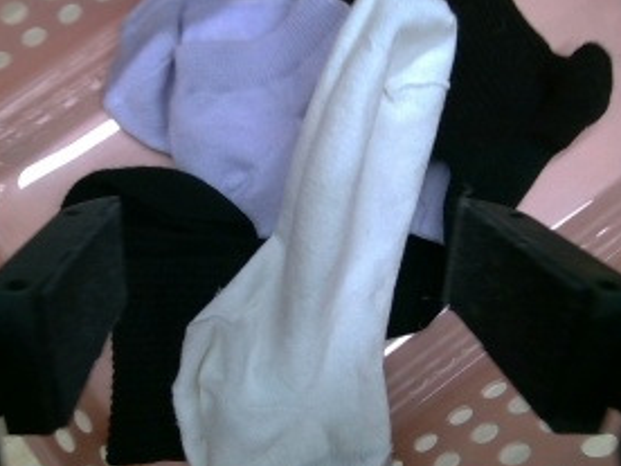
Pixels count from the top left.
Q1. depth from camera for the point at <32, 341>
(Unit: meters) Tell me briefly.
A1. Roughly 0.067 m.

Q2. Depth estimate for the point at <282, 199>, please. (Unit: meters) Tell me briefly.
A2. Roughly 0.175 m.

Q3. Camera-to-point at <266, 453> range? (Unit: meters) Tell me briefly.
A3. Around 0.145 m.

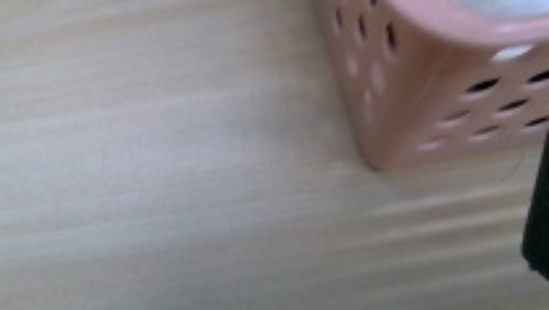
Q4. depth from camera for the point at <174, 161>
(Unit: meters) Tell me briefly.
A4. Roughly 0.182 m.

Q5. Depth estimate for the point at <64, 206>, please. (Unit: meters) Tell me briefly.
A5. Roughly 0.173 m.

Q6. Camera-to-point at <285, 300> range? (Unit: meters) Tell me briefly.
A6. Around 0.167 m.

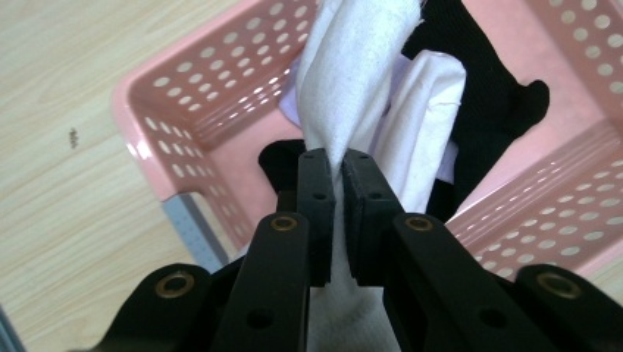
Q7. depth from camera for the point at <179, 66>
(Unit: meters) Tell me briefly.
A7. Roughly 0.174 m.

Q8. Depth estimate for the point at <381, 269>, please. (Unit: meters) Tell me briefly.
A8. Roughly 0.088 m.

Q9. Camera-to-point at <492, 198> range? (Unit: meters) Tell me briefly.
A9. Around 0.239 m.

